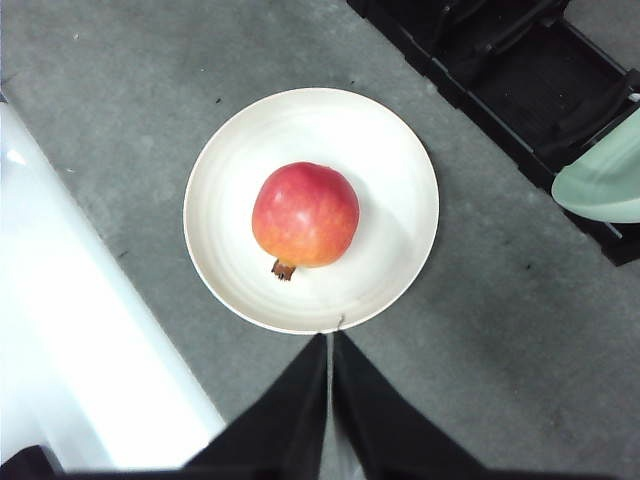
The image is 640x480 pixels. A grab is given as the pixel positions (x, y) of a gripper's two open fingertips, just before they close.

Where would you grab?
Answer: [[293, 271], [317, 160]]

